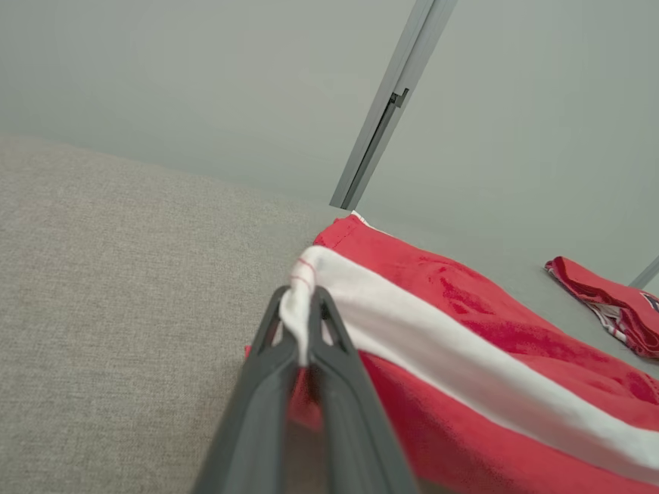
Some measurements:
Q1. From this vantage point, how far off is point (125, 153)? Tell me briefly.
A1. 623mm, roughly.

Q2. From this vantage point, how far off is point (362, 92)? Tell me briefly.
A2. 682mm, roughly.

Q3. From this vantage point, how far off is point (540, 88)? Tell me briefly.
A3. 776mm, roughly.

